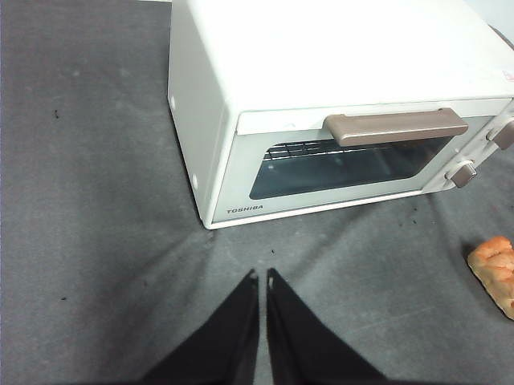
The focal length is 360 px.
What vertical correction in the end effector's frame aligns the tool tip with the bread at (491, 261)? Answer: 16.9 cm down.
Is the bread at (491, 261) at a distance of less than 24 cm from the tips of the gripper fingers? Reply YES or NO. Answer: NO.
